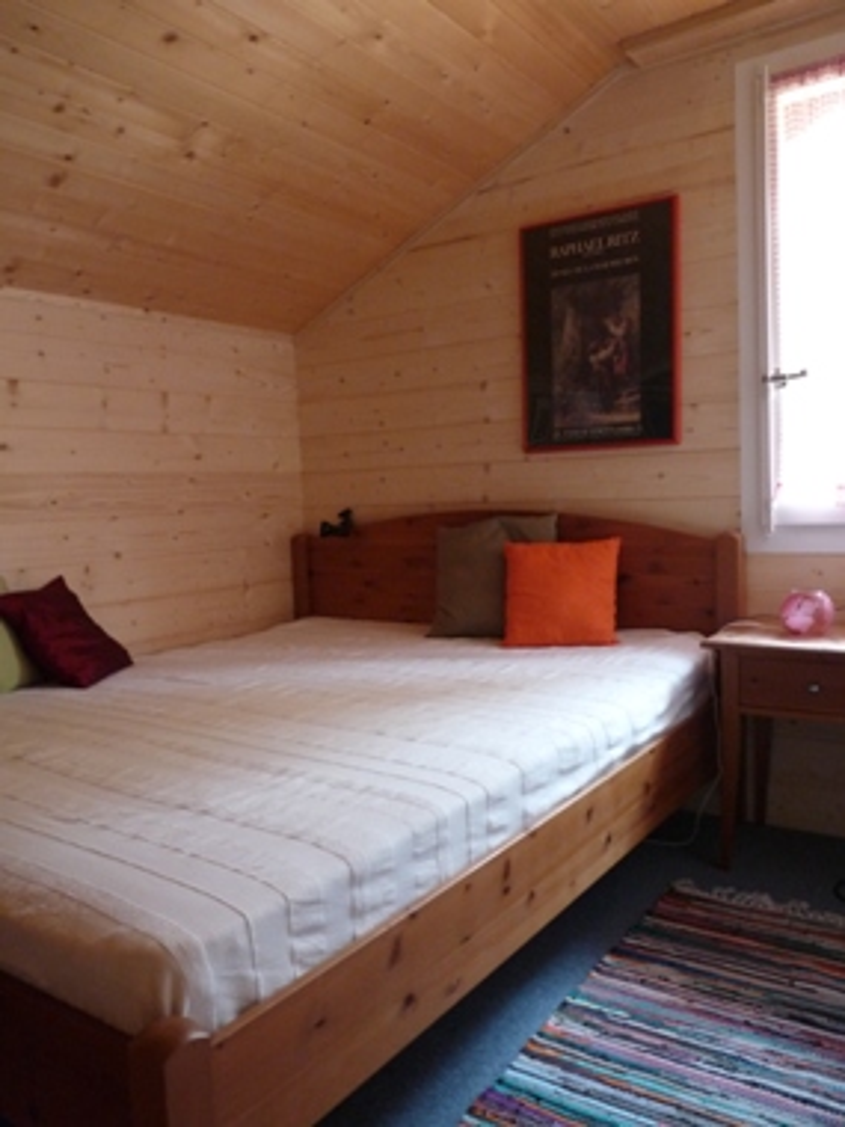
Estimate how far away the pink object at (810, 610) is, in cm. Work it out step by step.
Edges: (780, 613), (834, 613)
Actual size ≈ 15.2 cm
Size in pixels = 834 − 780 = 54 px
Focal length ≈ 880 px
Distance = focal length × actual size ÷ size in pixels = 880 × 15.2 ÷ 54 = 247.7 cm
